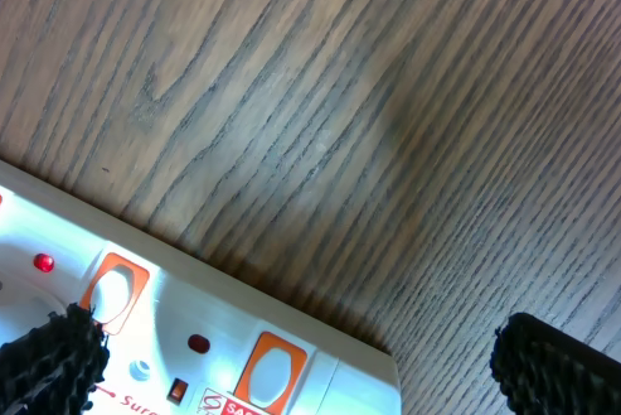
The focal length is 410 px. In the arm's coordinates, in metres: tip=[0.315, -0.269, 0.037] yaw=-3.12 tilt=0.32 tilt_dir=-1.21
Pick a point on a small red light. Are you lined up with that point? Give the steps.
Small red light: at (43, 261)
Spot straight below the gripper: (322, 271)
Offset right in the picture ≈ -0.084 m
Offset up in the picture ≈ 0.008 m
Picture right, in the arm's axes = (cos(yaw), sin(yaw)) = (cos(-3.12), sin(-3.12)) = (-1.000, -0.022)
Picture up, in the arm's axes = (-sin(yaw), cos(yaw)) = (0.022, -1.000)
Move = offset right · picture right + offset up · picture up = -0.084 · (-1.000, -0.022) + 0.008 · (0.022, -1.000) = (0.084, -0.006) m
New position = tip + move = (0.315, -0.269) + (0.084, -0.006) = (0.399, -0.275) m
Distance to move = √(0.084² + (-0.006)²) = 0.084 m
Lined up (within 0.02 m)? 0.084 ≥ 0.02, so no
